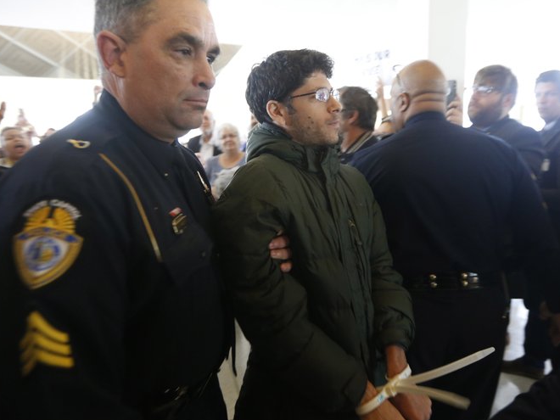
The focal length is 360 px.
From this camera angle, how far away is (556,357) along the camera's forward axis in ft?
7.30

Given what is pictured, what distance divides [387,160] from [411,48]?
2133mm

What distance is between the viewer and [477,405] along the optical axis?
5.19 feet

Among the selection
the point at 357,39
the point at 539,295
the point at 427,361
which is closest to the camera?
the point at 427,361

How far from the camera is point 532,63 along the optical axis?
8.99 meters

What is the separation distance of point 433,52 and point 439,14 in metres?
0.33

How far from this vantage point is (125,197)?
75 cm

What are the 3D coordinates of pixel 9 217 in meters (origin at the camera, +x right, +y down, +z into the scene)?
(-0.47, 0.01, 0.64)

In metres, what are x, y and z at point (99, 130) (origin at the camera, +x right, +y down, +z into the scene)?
(-0.40, -0.18, 0.81)

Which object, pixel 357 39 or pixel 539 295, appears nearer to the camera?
pixel 539 295

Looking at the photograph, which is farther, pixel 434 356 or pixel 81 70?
pixel 81 70

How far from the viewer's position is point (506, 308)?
1.59 metres

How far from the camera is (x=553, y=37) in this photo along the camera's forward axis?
7451mm

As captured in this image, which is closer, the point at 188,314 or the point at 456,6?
the point at 188,314

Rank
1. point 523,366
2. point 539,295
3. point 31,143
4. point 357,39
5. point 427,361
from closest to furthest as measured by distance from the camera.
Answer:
point 427,361
point 539,295
point 523,366
point 31,143
point 357,39

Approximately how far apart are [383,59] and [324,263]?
2.91 m

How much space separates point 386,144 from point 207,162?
9.49 ft

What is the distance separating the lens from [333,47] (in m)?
7.58

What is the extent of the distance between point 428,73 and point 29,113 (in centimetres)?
1142

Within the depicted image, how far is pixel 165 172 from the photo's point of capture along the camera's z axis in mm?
921

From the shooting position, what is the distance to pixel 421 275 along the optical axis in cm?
151

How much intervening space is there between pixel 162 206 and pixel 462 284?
4.14ft

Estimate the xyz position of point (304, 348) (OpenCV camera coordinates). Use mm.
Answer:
(71, 401, 1063)
